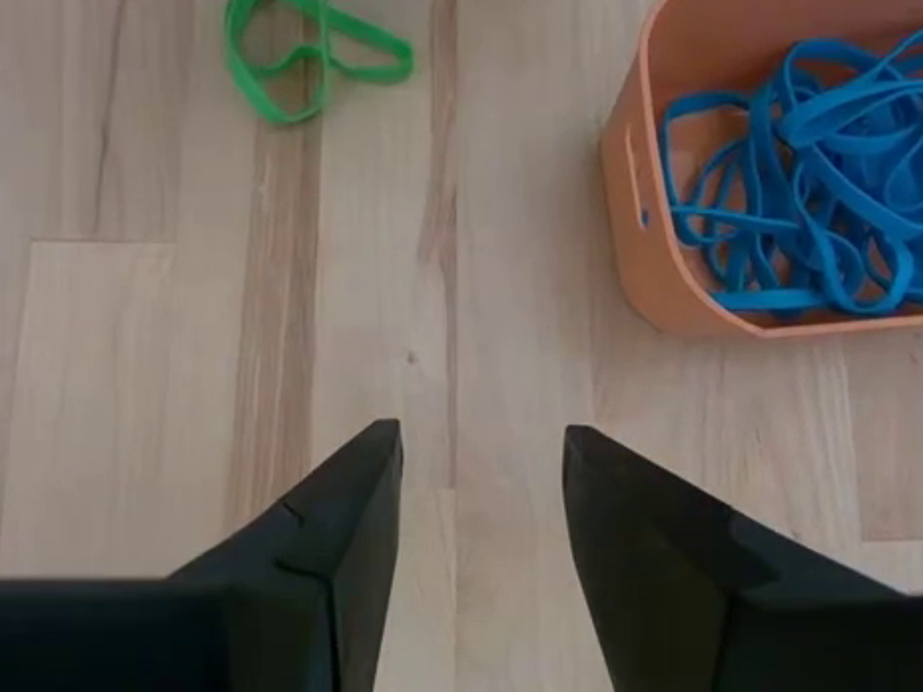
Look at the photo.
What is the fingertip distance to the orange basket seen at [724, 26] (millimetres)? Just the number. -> 165
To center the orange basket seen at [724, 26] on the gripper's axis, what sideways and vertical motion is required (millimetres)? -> 80 to the right, 75 up
